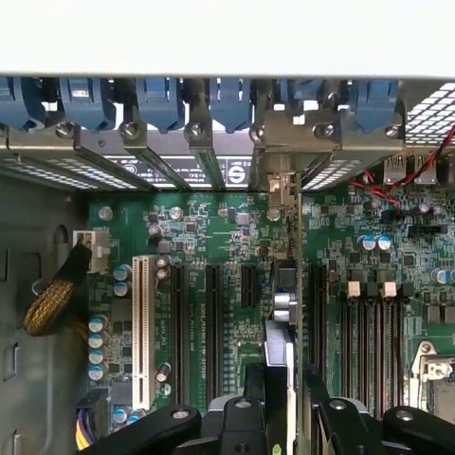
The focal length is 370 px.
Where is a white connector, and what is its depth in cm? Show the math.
Location: (96, 241)
Opposite edges: (91, 230), (91, 272)
Size in the image = 272 − 230 = 42 px
Actual size ≈ 2.3 cm
Distance from the camera = focal length × actual size / size in the image = 370 × 2.3 / 42 = 20.3 cm
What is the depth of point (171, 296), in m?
0.22
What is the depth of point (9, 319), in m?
0.16
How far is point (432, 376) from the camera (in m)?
0.22
